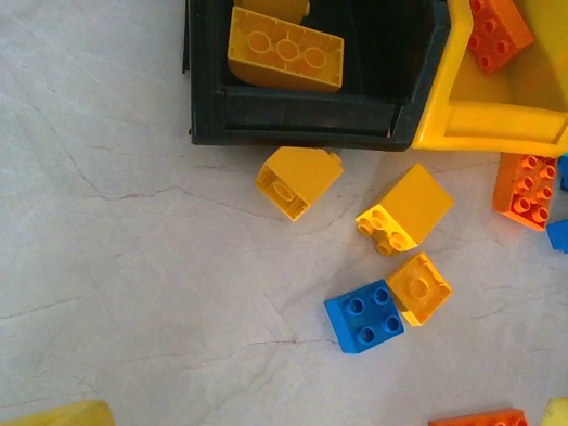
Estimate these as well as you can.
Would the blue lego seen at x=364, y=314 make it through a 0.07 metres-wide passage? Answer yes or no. yes
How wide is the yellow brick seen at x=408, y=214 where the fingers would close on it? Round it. roughly 0.03 metres
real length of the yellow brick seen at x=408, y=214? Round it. roughly 0.05 metres
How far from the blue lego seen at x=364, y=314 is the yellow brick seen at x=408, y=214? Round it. roughly 0.06 metres
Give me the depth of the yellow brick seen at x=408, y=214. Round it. roughly 0.23 metres
